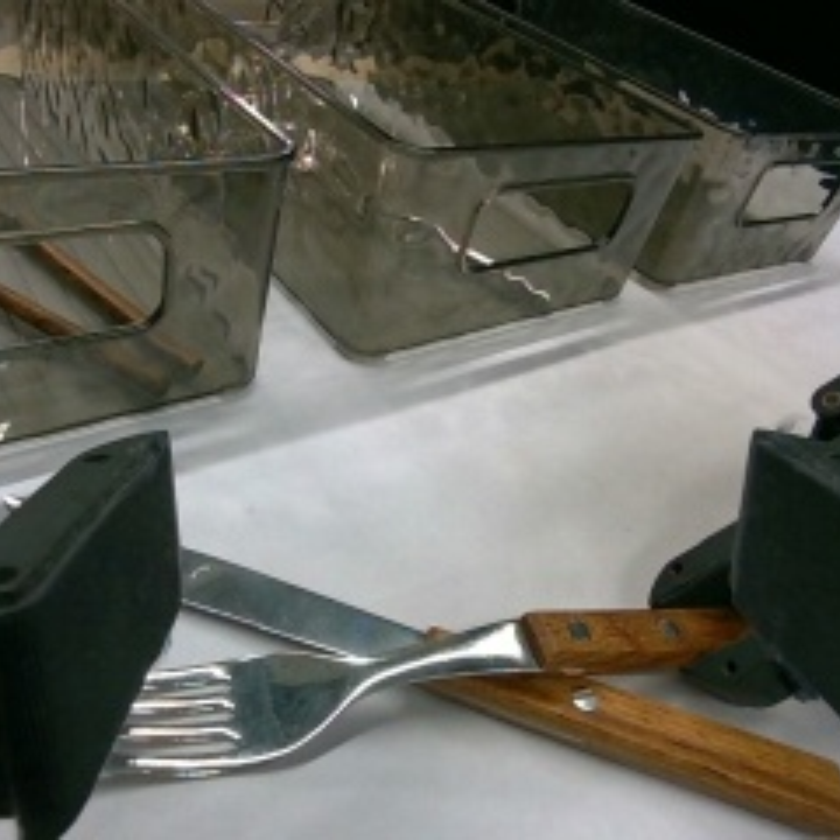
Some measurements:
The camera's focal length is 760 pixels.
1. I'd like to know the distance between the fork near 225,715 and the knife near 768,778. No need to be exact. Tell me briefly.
Between the fork near 225,715 and the knife near 768,778, the distance is 12 cm.
